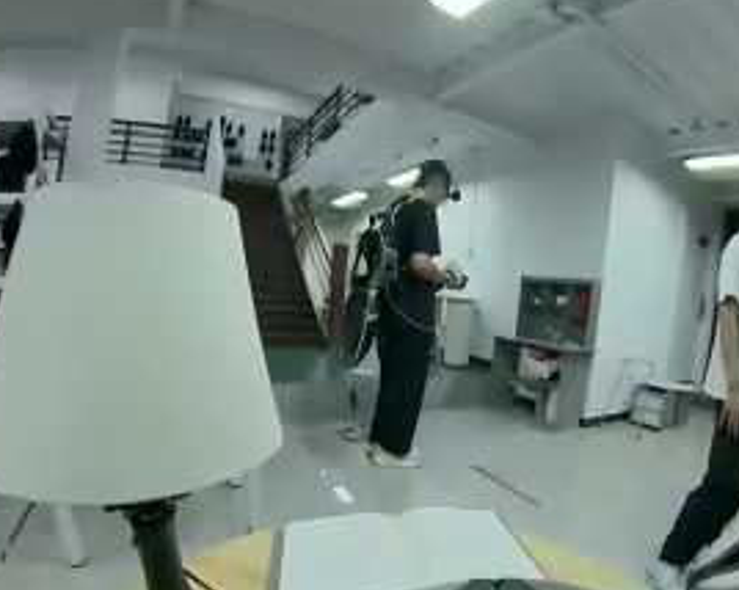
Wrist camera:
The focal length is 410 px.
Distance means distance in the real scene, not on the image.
pixel (632, 172) to pixel (674, 28) dist - 146 cm
farther from camera (pixel (307, 70) vs pixel (674, 28)) - pixel (307, 70)
dist pixel (530, 106) to pixel (392, 395) - 299 cm
pixel (481, 552) camera distance - 43 cm
